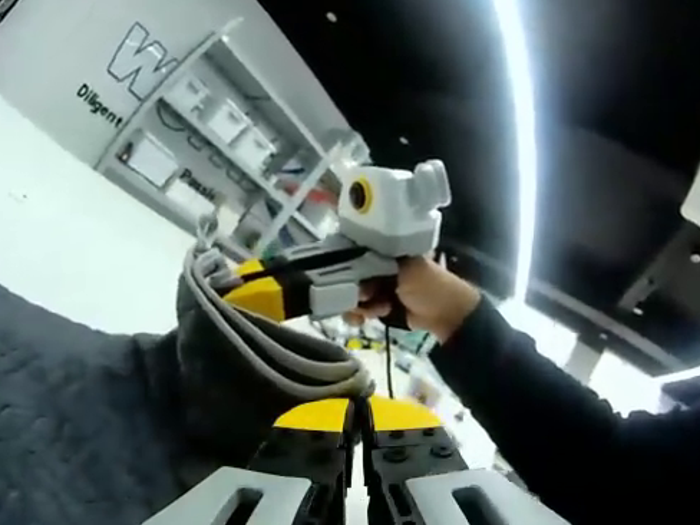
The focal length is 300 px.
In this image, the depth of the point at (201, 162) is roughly two hundred forty-nine centimetres.
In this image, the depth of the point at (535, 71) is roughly one hundred seventy centimetres.
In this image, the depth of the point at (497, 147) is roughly two hundred sixty-six centimetres.
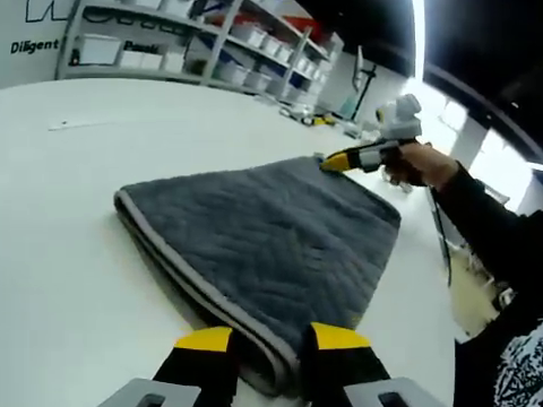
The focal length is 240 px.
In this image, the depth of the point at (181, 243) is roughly fourteen centimetres.
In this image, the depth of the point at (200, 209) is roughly eighteen centimetres.
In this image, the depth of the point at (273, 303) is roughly twelve centimetres.
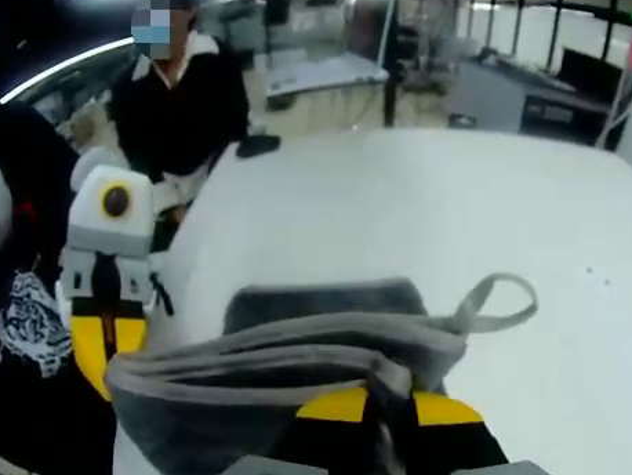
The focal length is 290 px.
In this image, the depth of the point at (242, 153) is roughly sixty centimetres.
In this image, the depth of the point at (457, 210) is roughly thirty-nine centimetres.
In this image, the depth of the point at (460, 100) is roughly two hundred thirty-seven centimetres.
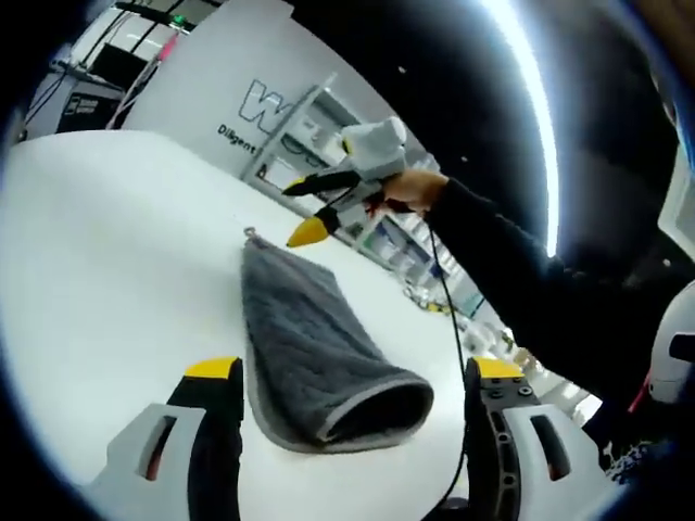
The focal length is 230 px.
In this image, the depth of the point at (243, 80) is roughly one hundred seventy-three centimetres.
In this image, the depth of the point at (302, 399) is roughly fourteen centimetres.
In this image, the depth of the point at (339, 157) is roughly two hundred thirteen centimetres.
